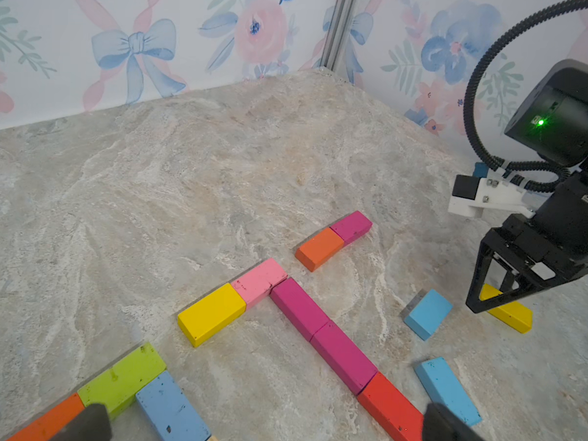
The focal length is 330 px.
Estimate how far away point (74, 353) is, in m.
0.281
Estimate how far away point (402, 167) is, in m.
0.573
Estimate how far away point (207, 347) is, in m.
0.305
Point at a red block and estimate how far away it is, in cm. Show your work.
Location: (382, 400)
Edge pixels: (383, 428), (411, 403)
Span in the image = √((411 - 383)² + (428 - 403)²) = 38 px
Real span ≈ 3.2 cm
Depth = focal length · real span / span in the image = 330 · 3.2 / 38 = 27.8 cm
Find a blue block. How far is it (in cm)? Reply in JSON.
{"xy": [177, 423], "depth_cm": 24.8}
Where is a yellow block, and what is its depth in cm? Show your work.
Location: (206, 317)
Edge pixels: (184, 333), (238, 294)
Span in the image = √((238 - 184)² + (333 - 294)²) = 67 px
Real span ≈ 6.1 cm
Depth = focal length · real span / span in the image = 330 · 6.1 / 67 = 30.0 cm
